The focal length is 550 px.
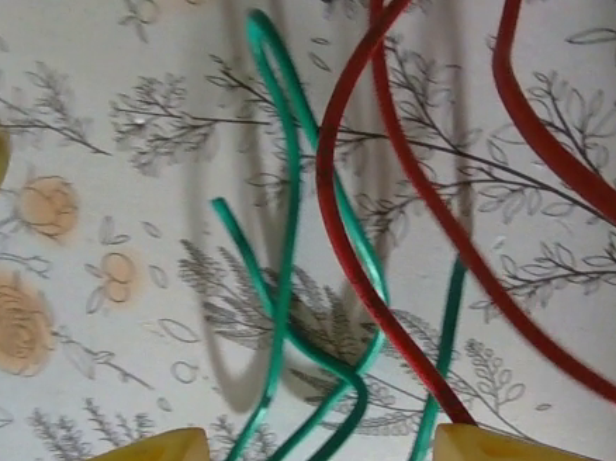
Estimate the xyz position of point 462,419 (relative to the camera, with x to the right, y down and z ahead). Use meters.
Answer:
(0.034, 0.042, 0.120)

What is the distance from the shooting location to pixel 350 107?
0.122 m

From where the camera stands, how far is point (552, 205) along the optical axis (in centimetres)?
11.3

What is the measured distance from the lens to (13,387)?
0.524 feet

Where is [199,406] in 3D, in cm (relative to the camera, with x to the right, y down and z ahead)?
(-2.9, 4.6, 14.3)

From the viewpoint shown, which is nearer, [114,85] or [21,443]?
[114,85]

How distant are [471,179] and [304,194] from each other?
0.123 ft

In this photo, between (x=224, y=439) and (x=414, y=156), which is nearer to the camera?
(x=414, y=156)

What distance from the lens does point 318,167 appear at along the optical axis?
0.123m

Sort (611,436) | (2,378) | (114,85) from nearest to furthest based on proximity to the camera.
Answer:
(611,436) → (114,85) → (2,378)

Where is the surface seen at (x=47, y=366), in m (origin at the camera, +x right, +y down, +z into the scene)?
(-0.074, 0.039, 0.155)

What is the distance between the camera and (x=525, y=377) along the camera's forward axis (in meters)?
0.119

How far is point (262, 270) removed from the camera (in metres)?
0.133

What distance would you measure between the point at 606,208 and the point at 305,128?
65 mm

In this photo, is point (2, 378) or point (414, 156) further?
point (2, 378)

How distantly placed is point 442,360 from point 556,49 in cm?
7.0

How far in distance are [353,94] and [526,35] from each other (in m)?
0.037

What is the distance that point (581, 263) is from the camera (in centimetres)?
11.3

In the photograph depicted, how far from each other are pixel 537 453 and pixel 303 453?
0.242 feet

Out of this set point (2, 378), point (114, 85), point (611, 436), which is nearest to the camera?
point (611, 436)

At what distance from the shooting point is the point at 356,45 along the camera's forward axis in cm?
12.0

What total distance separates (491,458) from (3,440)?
150 millimetres

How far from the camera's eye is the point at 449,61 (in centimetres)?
11.5
